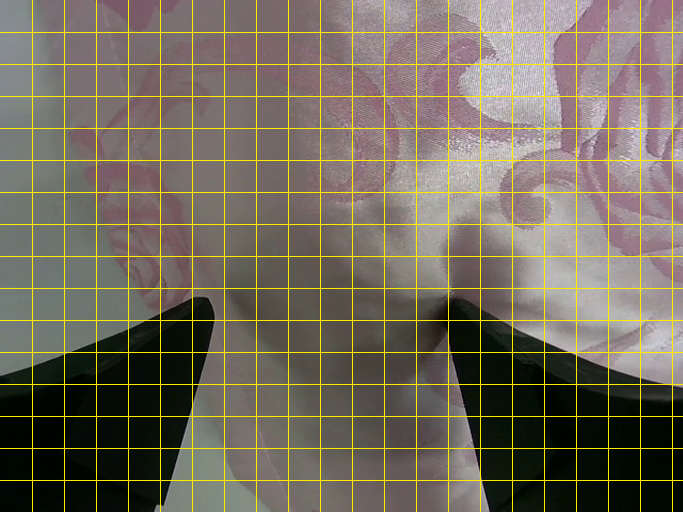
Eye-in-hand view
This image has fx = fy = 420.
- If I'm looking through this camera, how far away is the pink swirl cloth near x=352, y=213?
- 0.139 meters
